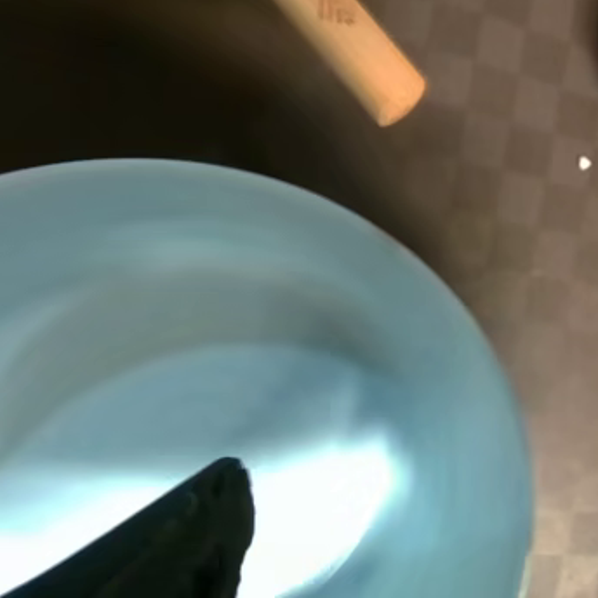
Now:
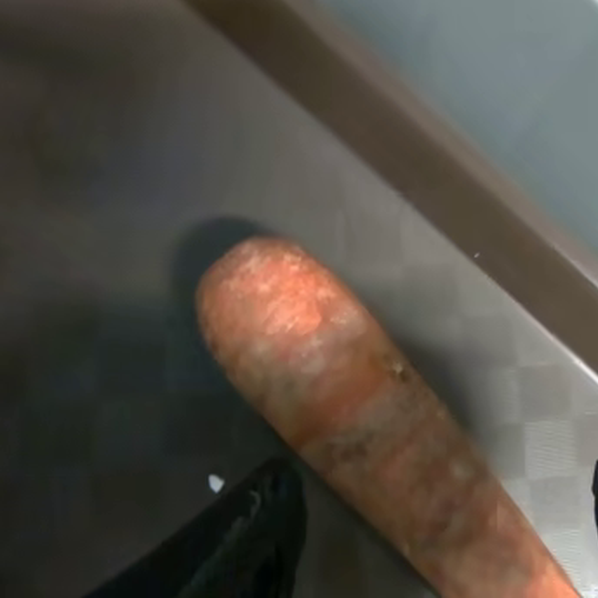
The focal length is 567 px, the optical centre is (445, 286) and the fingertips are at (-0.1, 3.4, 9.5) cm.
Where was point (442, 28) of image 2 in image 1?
out of view
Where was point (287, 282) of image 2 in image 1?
out of view
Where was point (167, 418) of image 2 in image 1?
[561, 106]
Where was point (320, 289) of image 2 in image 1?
out of view
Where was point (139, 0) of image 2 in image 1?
out of view
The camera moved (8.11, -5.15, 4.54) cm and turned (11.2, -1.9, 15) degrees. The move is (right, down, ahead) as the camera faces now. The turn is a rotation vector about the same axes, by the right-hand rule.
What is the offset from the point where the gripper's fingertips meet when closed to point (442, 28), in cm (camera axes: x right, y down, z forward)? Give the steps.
Match in image 1: out of view, so can't triangulate
Depth ≈ 11.4 cm
Right of the camera = (x - centre x) * depth / focal length = (442 - 445) * 11.4 / 567 = -0.1 cm
Down from the camera = (y - centre y) * depth / focal length = (28 - 286) * 11.4 / 567 = -5.2 cm
Offset = (right, down, depth) - fingertips = (-0.1, -5.2, 11.4) - (-0.1, 3.4, 9.5) = (0.0, -8.6, 1.9) cm
Would the fingertips close on that exact spot? no
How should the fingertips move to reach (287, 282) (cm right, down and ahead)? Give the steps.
Match in image 1: out of view, so can't triangulate
Depth ≈ 9.7 cm
Right of the camera = (x - centre x) * depth / focal length = (287 - 445) * 9.7 / 567 = -2.7 cm
Down from the camera = (y - centre y) * depth / focal length = (282 - 286) * 9.7 / 567 = -0.1 cm
Offset = (right, down, depth) - fingertips = (-2.7, -0.1, 9.7) - (-0.1, 3.4, 9.5) = (-2.6, -3.5, 0.2) cm
Would the fingertips close on that exact spot? no
